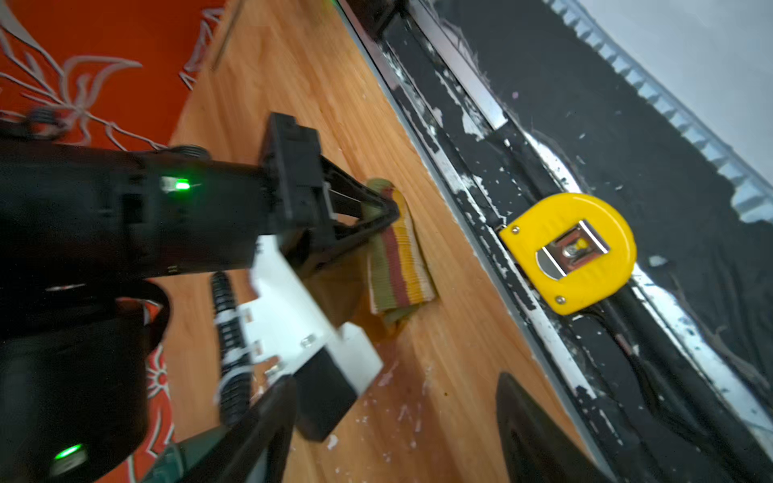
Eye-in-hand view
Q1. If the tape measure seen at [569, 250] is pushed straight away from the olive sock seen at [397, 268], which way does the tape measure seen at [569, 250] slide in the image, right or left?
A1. right

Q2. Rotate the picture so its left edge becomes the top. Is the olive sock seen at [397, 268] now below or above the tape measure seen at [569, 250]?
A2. above

